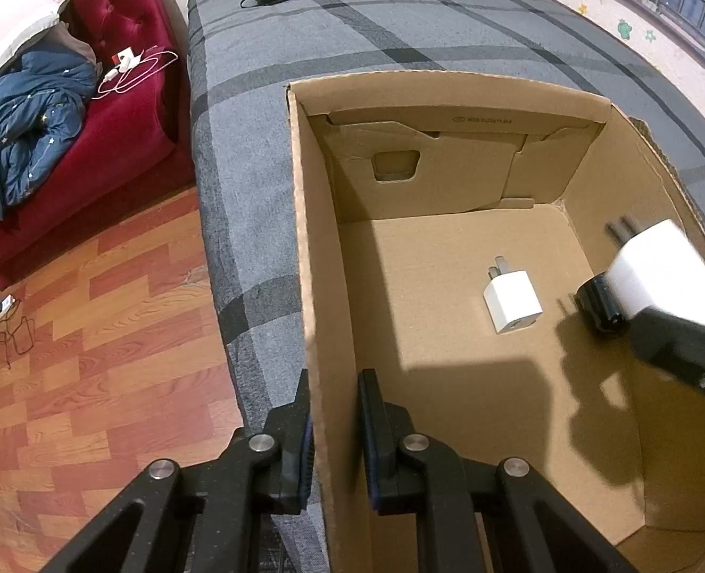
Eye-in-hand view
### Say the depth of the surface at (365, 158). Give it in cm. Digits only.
18.4

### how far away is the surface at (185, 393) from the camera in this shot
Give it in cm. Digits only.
74.6

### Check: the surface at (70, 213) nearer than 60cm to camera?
No

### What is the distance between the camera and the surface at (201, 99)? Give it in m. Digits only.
0.346

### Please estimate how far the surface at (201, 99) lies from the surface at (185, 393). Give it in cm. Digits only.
70.4

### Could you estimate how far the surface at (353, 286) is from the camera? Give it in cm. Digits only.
21.0

